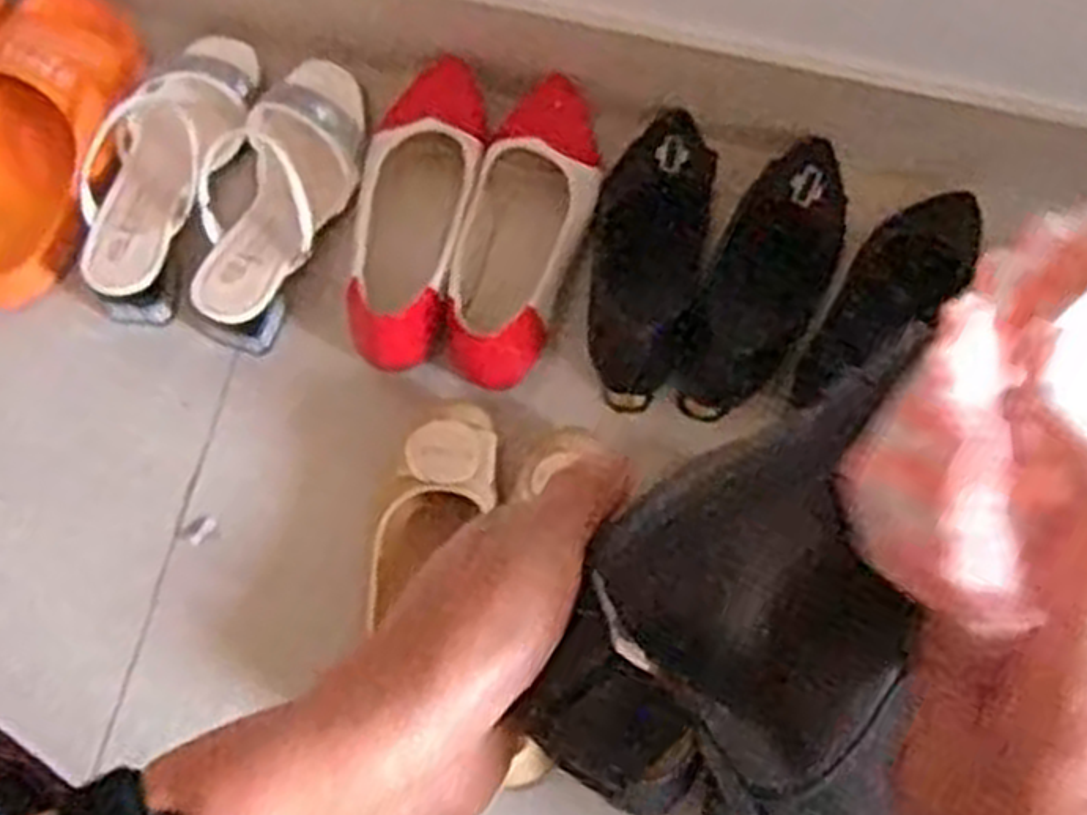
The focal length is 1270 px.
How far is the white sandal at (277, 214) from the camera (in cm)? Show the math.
Opposite edges: (334, 63), (239, 335)
Real span across the line of sight ≈ 20.9 cm
Span in the image = √((334 − 239)² + (335 − 63)²) = 288 px
Depth = focal length × real span / span in the image = 1270 × 20.9 / 288 = 92.2 cm
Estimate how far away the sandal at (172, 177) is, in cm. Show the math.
Opposite edges: (217, 35), (103, 306)
Real span across the line of sight ≈ 21.3 cm
Span in the image = √((217 − 103)² + (306 − 35)²) = 294 px
Depth = focal length × real span / span in the image = 1270 × 21.3 / 294 = 92.0 cm
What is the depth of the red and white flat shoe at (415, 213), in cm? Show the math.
Opposite edges: (451, 55), (373, 367)
Real span across the line of sight ≈ 23.5 cm
Span in the image = √((451 − 373)² + (367 − 55)²) = 322 px
Depth = focal length × real span / span in the image = 1270 × 23.5 / 322 = 92.7 cm
